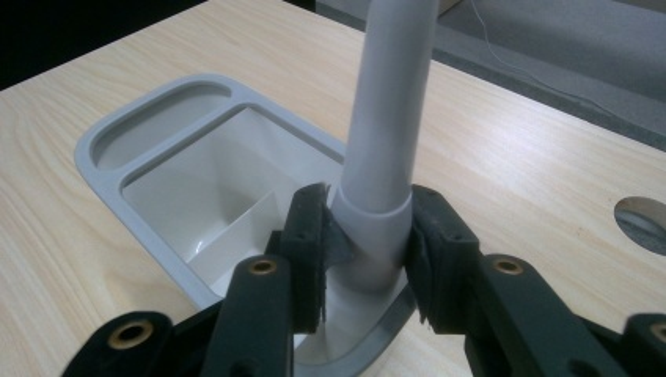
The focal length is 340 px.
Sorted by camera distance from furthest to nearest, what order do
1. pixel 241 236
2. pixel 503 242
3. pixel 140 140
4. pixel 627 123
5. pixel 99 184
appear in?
pixel 627 123 → pixel 503 242 → pixel 241 236 → pixel 140 140 → pixel 99 184

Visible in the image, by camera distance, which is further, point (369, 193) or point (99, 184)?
point (99, 184)

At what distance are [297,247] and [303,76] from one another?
1.036 feet

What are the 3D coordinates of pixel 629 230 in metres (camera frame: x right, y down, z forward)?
(0.215, 0.030, 0.245)

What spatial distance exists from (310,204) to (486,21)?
1.98 meters

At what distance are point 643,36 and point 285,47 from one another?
2.00m

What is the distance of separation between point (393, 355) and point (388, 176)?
154 millimetres

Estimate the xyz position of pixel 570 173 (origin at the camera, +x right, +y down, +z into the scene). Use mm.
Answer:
(192, -12, 273)

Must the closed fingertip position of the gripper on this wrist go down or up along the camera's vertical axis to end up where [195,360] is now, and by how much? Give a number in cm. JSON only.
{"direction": "down", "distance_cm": 2.5}

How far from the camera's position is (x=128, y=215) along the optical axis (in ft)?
0.39

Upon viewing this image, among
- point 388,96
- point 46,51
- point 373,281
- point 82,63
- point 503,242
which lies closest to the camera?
point 388,96

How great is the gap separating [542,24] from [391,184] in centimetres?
206.8

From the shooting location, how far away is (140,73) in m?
0.37

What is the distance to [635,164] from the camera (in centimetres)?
27.8

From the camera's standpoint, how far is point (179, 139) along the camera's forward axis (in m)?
0.14

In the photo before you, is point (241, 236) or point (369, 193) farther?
point (241, 236)

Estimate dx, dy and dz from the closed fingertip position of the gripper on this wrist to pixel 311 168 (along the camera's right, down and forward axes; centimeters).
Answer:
(-1.9, -1.6, 5.1)

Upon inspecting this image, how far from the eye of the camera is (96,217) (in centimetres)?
25.6

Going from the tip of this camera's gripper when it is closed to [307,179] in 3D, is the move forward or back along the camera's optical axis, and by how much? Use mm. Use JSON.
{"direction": "forward", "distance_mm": 64}

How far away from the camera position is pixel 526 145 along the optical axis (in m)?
0.29

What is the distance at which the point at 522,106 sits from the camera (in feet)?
1.06

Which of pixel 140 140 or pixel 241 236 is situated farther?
pixel 241 236

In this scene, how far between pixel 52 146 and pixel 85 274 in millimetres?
147

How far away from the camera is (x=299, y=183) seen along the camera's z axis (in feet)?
0.61

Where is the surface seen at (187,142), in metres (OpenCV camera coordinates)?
(-0.063, -0.020, 0.148)

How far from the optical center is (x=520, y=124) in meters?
0.31

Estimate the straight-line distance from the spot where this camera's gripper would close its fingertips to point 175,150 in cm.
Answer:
8.5
